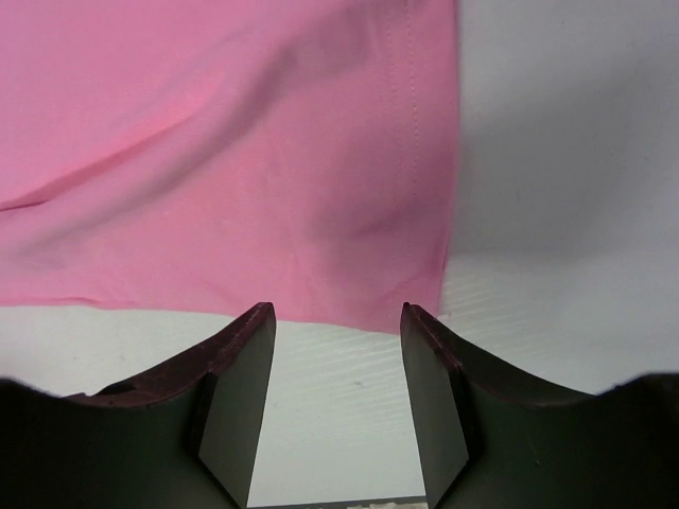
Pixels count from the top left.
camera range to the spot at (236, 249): 186 mm
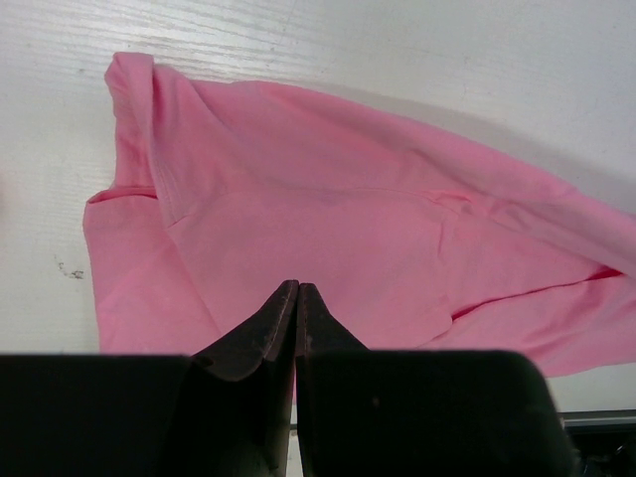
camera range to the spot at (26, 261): 253 mm
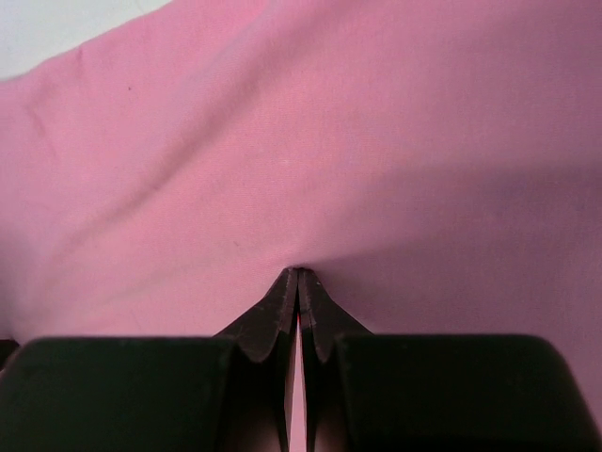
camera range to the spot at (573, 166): 102 mm
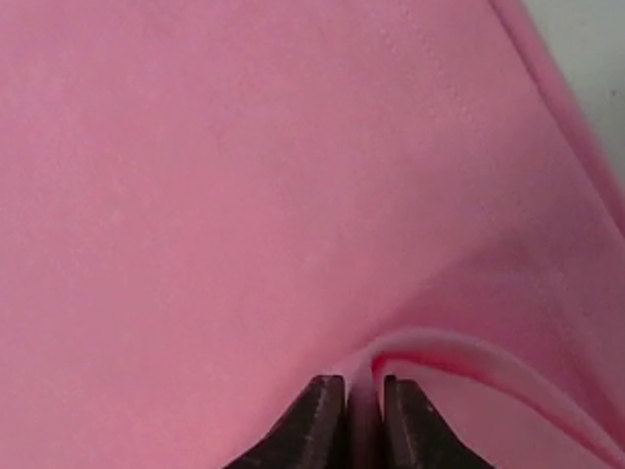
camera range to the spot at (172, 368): 203 mm
